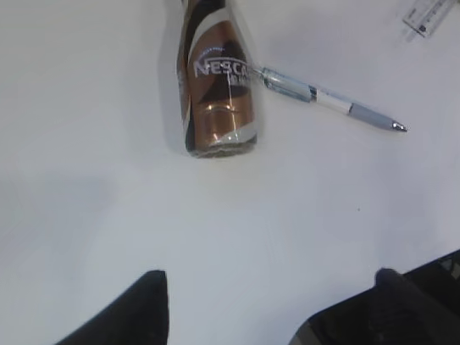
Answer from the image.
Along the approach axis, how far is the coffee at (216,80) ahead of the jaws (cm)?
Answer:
22.0 cm
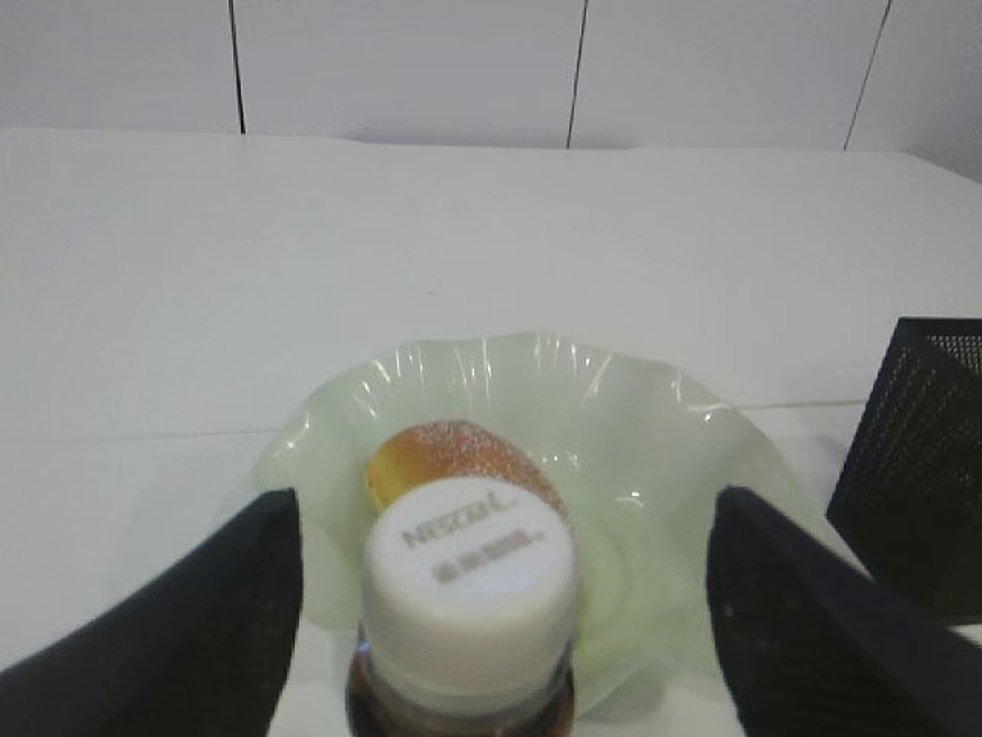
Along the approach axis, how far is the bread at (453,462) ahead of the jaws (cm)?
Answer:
15.2 cm
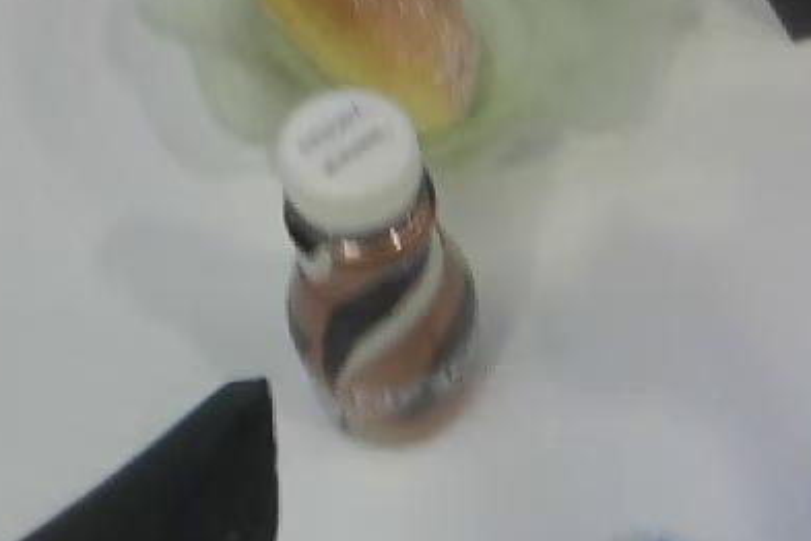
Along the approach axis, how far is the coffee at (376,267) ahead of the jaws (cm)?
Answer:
12.4 cm
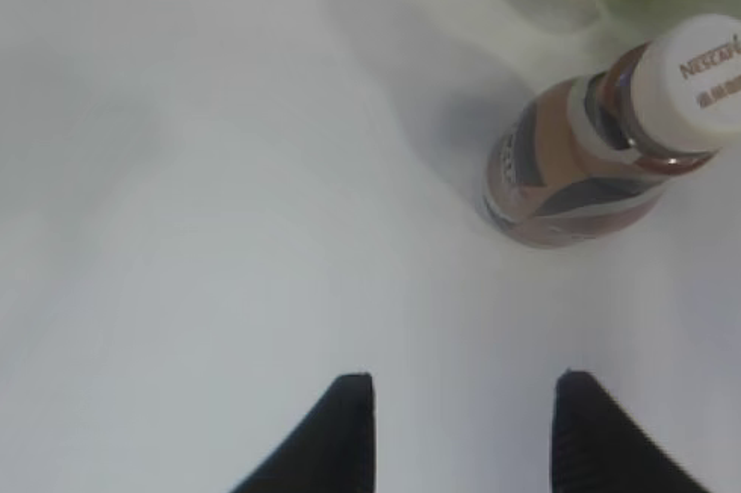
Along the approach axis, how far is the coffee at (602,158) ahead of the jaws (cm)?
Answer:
11.4 cm
